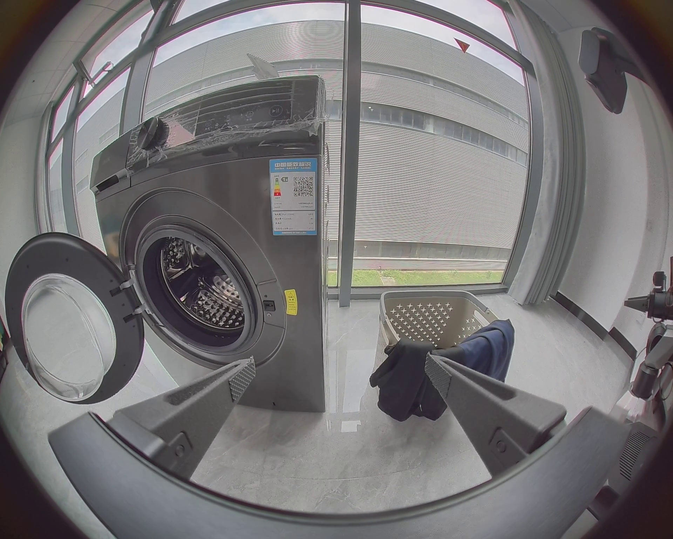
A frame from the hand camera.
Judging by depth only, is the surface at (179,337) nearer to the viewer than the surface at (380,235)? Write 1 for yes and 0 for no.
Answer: 1
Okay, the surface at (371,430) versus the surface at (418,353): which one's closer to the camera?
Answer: The surface at (418,353)
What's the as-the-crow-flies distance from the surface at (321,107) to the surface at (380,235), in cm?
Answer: 94.5 cm
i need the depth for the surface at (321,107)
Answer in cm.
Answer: 19.7 cm
